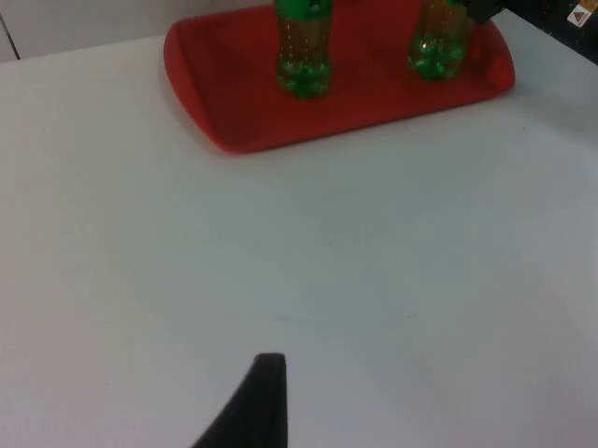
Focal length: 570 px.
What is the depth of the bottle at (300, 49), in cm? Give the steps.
Actual size: about 5.3 cm
Opposite edges: (278, 49), (328, 49)
Apparent size = 328 - 278 = 50 px
Depth = focal length * actual size / apparent size = 570 * 5.3 / 50 = 60.4 cm
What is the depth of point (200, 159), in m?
0.58
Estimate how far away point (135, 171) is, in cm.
56.5
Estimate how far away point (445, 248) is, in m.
0.51
